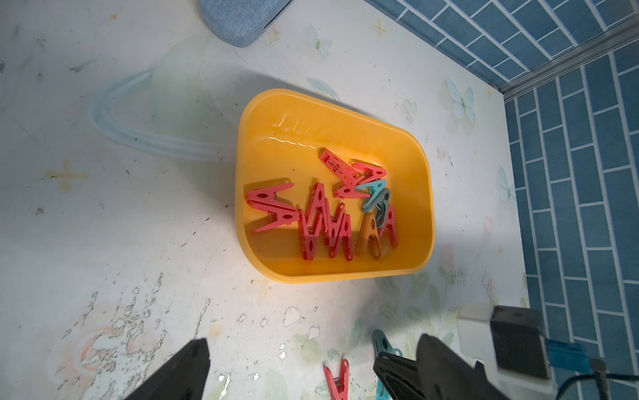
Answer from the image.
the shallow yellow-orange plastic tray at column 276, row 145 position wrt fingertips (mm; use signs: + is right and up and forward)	-43, 34, 208
